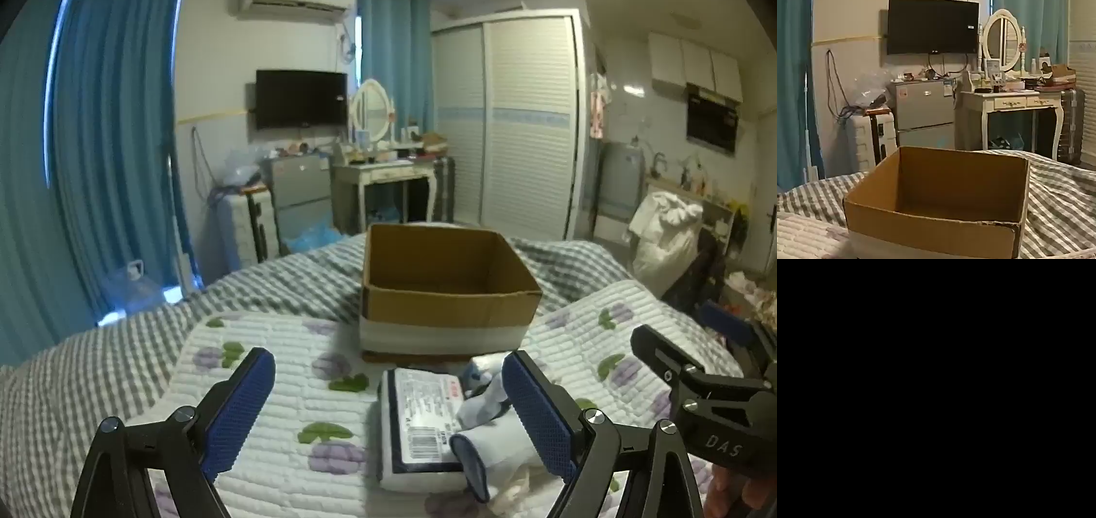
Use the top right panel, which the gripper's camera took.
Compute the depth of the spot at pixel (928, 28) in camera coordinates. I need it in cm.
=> It's roughly 214.9 centimeters from the lens.
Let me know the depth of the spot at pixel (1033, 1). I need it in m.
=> Maybe 2.427 meters.
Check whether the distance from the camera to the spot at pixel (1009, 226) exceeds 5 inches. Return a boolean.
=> true
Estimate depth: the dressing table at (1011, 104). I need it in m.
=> Looks like 2.105 meters.
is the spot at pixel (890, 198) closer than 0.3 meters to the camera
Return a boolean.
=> false
